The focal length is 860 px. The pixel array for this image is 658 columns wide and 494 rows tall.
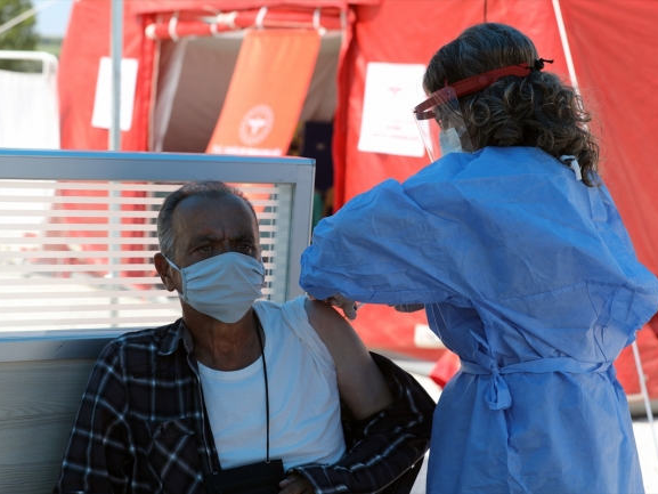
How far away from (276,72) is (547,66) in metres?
2.79

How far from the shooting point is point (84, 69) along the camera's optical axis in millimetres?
8294

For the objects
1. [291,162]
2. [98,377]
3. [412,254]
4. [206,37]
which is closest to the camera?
[412,254]

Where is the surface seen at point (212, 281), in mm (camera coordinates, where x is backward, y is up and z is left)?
(-1895, -76, 257)

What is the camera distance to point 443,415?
1734 mm

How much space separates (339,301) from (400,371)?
264mm

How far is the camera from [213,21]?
21.4ft

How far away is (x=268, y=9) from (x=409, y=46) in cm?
128

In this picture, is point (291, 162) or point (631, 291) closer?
point (631, 291)

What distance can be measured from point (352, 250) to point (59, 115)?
7.89m

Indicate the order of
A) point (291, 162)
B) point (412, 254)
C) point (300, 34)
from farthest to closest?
point (300, 34) → point (291, 162) → point (412, 254)

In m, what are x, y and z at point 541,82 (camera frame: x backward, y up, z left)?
(-1.65, 0.32, -0.41)

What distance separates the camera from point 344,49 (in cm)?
556

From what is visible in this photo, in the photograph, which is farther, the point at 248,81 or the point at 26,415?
the point at 248,81

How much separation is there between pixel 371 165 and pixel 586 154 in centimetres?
386

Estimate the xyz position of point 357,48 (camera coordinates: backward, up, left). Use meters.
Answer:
(-5.58, 1.29, -0.19)

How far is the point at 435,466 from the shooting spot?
1719mm

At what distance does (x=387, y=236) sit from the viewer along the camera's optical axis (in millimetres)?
1557

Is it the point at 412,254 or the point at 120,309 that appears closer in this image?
the point at 412,254

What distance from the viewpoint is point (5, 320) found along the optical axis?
2037 mm

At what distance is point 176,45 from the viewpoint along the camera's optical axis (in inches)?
293

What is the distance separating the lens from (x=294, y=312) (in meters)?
2.05

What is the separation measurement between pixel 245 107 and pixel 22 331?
456 centimetres
